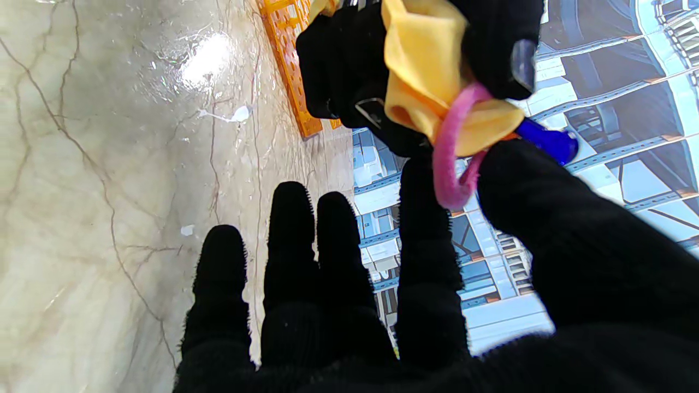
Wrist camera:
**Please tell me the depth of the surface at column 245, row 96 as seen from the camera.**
about 32.4 centimetres

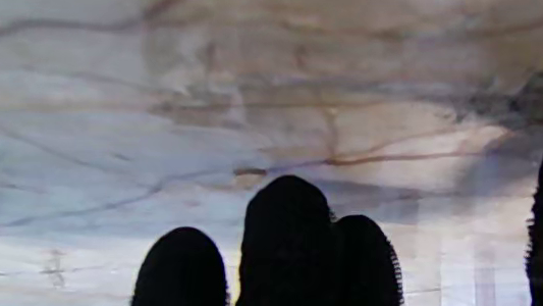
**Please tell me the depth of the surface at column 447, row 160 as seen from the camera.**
about 11.3 centimetres

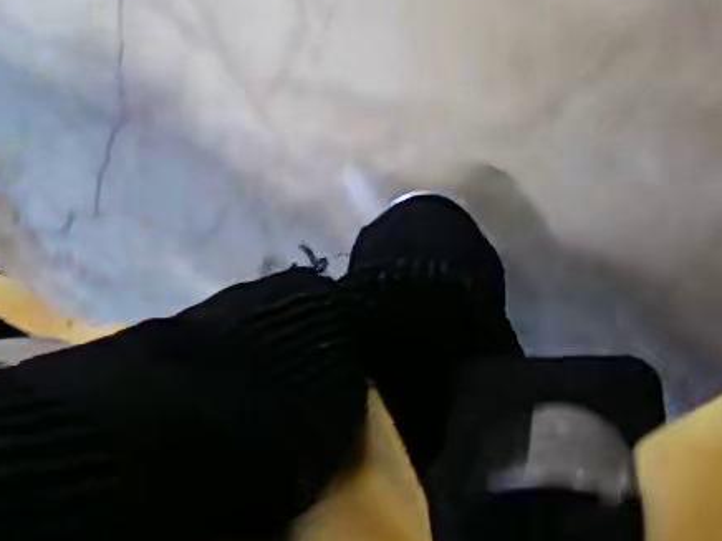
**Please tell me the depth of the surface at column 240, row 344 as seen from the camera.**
about 8.4 centimetres

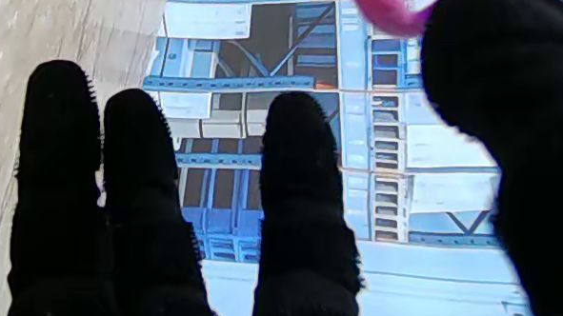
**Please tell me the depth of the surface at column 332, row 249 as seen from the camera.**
about 11.6 centimetres

